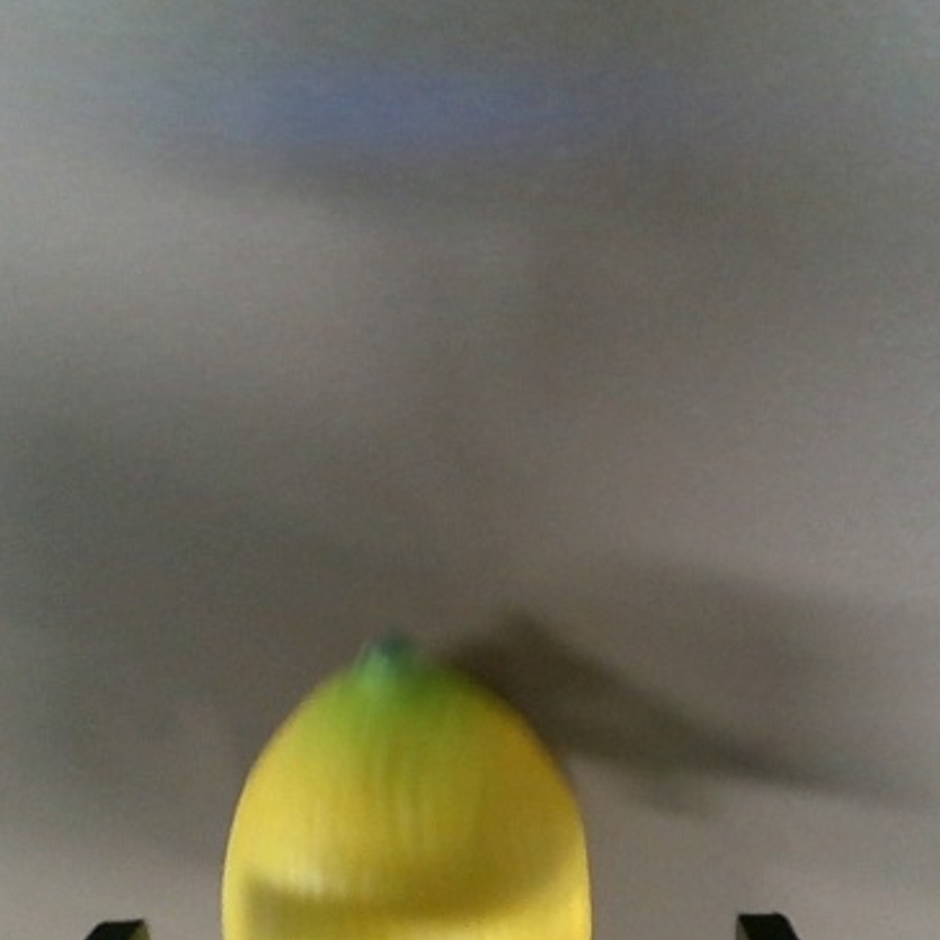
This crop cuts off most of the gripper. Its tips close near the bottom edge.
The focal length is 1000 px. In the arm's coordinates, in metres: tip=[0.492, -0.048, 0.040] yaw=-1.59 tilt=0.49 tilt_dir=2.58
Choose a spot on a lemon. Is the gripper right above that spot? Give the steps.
Lemon: pixel (406, 858)
Where the gripper would land: (446, 930)
Gap right in the image ≈ -0.001 m
Gap up in the image ≈ 0.026 m
Image right, in the arm's axes = (cos(yaw), sin(yaw)) = (cos(-1.59), sin(-1.59)) = (-0.019, -1.000)
Image up, in the arm's axes = (-sin(yaw), cos(yaw)) = (1.000, -0.019)
Move = gap right * image right + gap up * image up = -0.001 * (-0.019, -1.000) + 0.026 * (1.000, -0.019) = (0.026, 0.001) m
Target = tip + move = (0.492, -0.048) + (0.026, 0.001) = (0.518, -0.047) m
Distance to move = sqrt(0.026^2 + 0.001^2) = 0.026 m
Lined up (within 0.02 m)? 0.026 >= 0.02, so no
